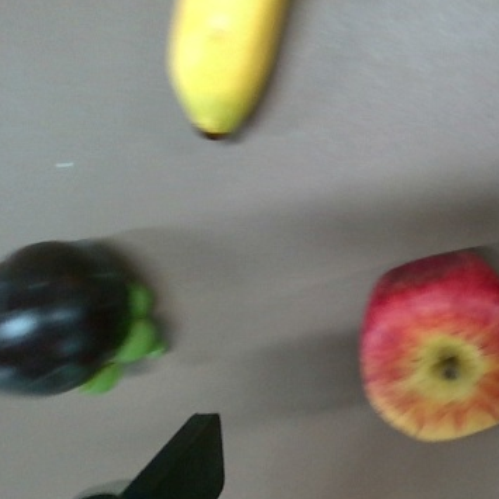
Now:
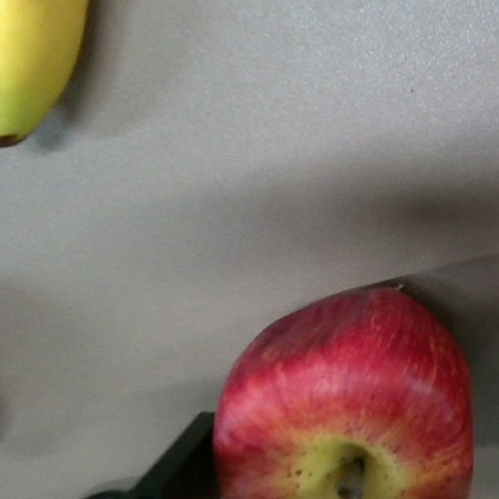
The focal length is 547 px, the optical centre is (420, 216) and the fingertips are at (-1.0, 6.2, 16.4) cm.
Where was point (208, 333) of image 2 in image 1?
[329, 280]
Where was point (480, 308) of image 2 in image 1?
out of view
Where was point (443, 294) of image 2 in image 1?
out of view
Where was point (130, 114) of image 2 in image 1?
[292, 121]
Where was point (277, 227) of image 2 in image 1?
[386, 208]
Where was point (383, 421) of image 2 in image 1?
[477, 327]
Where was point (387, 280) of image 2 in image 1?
[463, 249]
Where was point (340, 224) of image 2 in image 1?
[432, 208]
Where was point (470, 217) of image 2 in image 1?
out of view
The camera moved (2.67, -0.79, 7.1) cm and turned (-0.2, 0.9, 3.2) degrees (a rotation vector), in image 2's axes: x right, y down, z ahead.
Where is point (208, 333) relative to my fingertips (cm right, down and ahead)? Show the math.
In image 1: (329, 280)
Lens distortion: small
Corrected for the turn = (329, 280) rotated by (0.2, -0.9, -3.2) degrees = (324, 283)
Parallax in x = 324 − 208 = 116 px
Pixels from centre = 324 − 420 = -96 px
Depth = (focal length × move right − pixels from centre × move ahead) ÷ parallax = (547 × 2.67 − (-96) × 7.1) ÷ 116 = (1460.49 − (-681.6)) ÷ 116 = 2142.09 ÷ 116 = 18.5 cm
Right of the camera = (x − centre x) × depth ÷ focal length = (208 − 420) × 18.5 ÷ 547 = -7.2 cm
Down from the camera = (y − centre y) × depth ÷ focal length = (333 − 216) × 18.5 ÷ 547 = 4.0 cm
From the fingertips = (right, down, depth) − fingertips = (-7.2, 4.0, 18.5) − (-1.0, 6.2, 16.4) = (-6.2, -2.2, 2.1) cm
Is that point where the fingertips would close? no
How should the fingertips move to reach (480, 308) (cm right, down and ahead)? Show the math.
In image 1: out of view, so can't triangulate
Estimated depth ≈ 17.9 cm
Right of the camera = (x − centre x) × depth ÷ focal length = (480 − 420) × 17.9 ÷ 547 = 2.0 cm
Down from the camera = (y − centre y) × depth ÷ focal length = (308 − 216) × 17.9 ÷ 547 = 3.0 cm
From the fingertips = (right, down, depth) − fingertips = (2.0, 3.0, 17.9) − (-1.0, 6.2, 16.4) = (3.0, -3.2, 1.5) cm
Is that point where the fingertips would close? no
